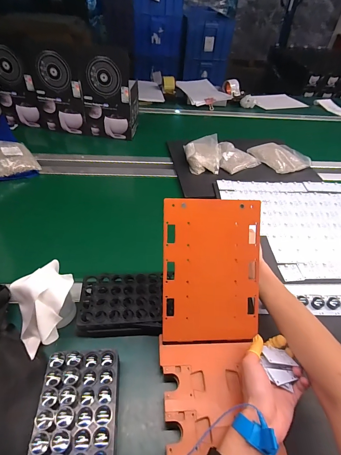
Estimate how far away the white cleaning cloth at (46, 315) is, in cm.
43.4
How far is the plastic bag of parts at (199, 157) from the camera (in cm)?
89.7
